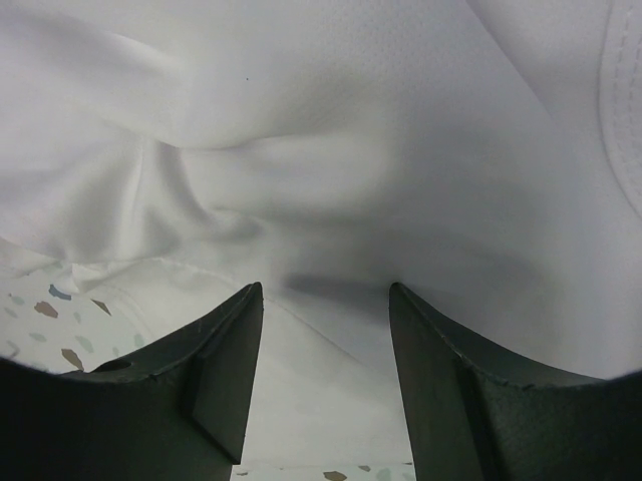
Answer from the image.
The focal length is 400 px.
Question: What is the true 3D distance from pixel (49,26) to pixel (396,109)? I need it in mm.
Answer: Around 138 millimetres

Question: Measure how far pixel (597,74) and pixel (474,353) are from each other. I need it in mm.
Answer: Around 81 millimetres

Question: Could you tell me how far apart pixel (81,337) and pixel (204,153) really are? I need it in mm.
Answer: Around 179 millimetres

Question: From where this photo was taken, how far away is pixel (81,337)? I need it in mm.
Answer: Around 245 millimetres

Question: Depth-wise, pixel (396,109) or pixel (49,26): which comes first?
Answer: Pixel (396,109)

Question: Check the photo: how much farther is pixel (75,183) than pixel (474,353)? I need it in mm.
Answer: Around 64 millimetres

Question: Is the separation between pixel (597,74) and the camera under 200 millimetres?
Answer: Yes

